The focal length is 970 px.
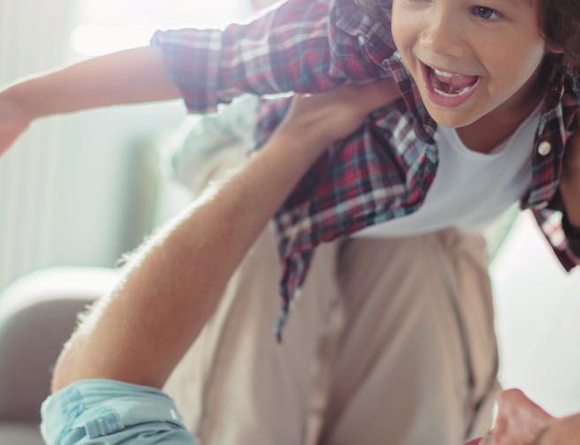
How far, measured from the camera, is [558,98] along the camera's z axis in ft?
3.13

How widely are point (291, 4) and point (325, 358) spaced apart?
21.4 inches

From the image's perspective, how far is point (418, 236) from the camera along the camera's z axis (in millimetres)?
1326

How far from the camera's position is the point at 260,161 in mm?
1062

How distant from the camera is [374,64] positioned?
101 centimetres

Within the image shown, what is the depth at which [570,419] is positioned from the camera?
0.78m

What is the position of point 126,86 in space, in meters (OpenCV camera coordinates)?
(-0.18, -0.15, 1.06)

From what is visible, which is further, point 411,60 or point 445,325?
point 445,325

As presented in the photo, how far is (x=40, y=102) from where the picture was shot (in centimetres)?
108

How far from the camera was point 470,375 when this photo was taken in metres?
1.36

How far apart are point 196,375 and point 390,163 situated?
1.37 feet

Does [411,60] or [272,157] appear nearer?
[411,60]

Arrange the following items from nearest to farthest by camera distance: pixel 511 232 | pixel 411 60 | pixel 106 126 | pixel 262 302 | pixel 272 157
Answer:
1. pixel 411 60
2. pixel 272 157
3. pixel 262 302
4. pixel 511 232
5. pixel 106 126

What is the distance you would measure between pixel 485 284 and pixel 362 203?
0.35 meters

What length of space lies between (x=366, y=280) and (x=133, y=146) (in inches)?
56.3

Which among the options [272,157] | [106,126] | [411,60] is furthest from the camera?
[106,126]

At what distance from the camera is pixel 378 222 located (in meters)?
1.10

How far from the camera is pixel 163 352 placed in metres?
0.95

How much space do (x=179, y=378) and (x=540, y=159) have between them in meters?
0.58

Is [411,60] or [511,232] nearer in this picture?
[411,60]

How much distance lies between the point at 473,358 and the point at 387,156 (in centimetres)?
38

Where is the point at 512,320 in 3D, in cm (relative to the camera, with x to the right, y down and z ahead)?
(33, 15, 144)

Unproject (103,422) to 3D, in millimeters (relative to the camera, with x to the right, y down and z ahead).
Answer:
(-165, 178, 873)
